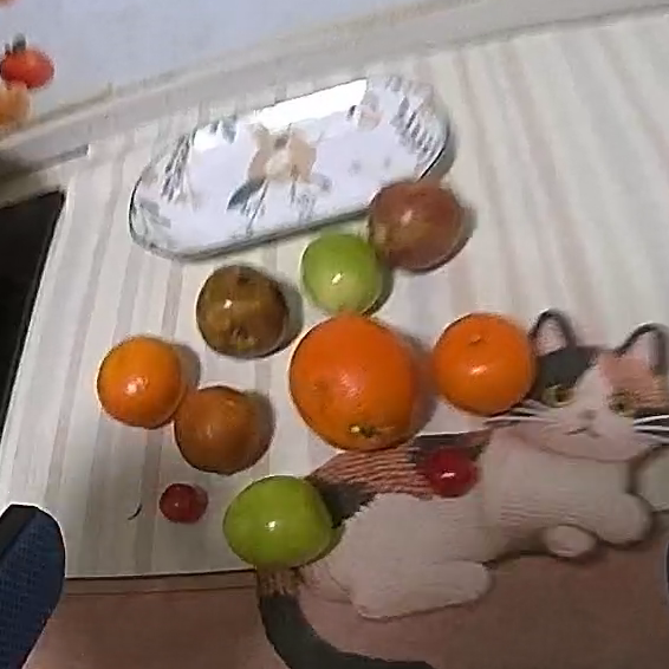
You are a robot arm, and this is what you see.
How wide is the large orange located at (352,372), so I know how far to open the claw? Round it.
8 cm
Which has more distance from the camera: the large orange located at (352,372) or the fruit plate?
the fruit plate
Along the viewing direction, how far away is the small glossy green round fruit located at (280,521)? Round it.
40 cm
